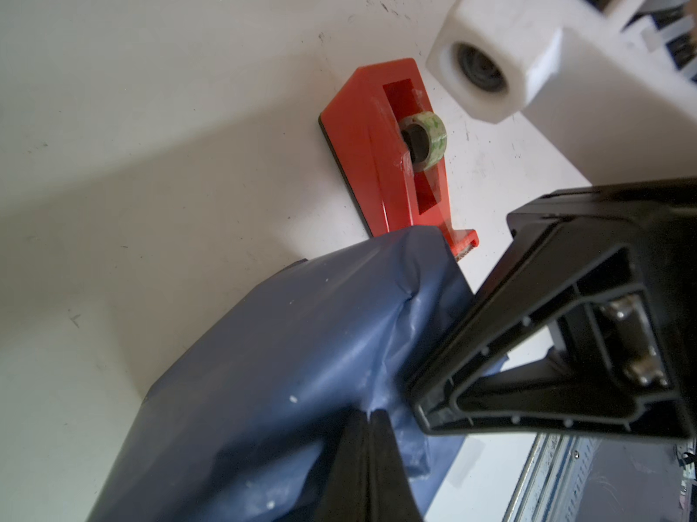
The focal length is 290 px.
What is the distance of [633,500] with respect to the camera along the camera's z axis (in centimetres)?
46.1

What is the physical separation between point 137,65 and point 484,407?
0.827 feet

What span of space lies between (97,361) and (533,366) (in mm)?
210

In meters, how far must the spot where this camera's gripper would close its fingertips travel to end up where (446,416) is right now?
0.027

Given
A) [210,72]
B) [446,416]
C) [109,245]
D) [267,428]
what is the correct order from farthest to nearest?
[210,72], [109,245], [446,416], [267,428]

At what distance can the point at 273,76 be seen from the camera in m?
0.229

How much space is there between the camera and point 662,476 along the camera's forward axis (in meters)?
0.536

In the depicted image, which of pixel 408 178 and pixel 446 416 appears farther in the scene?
pixel 408 178

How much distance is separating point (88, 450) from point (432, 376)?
18.2cm

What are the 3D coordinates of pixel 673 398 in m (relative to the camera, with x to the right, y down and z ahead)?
(0.093, 0.037, 0.077)

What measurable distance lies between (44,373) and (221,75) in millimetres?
192

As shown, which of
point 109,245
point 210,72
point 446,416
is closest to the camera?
point 446,416

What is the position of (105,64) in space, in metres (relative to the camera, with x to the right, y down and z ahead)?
(-0.141, -0.107, 0.179)

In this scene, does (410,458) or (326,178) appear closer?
(410,458)

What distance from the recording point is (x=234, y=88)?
8.38 inches

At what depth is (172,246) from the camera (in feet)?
0.609

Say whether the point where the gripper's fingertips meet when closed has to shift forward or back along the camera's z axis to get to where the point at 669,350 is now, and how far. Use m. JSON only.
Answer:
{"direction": "back", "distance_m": 0.021}

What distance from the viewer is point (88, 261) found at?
6.55 inches

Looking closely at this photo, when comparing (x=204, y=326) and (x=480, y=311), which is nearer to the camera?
(x=480, y=311)

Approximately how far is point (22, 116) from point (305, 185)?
0.498ft

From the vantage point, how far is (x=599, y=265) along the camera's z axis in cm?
7.9

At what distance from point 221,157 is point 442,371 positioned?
0.619 feet

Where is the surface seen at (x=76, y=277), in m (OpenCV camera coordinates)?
(-0.143, 0.008, 0.163)

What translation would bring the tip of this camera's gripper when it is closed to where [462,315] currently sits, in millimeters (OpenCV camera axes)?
(35, -31, 8)

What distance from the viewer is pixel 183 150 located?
0.193m

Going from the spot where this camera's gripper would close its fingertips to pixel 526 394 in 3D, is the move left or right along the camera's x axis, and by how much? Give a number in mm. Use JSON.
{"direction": "right", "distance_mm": 54}

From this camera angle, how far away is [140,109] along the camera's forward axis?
184 mm
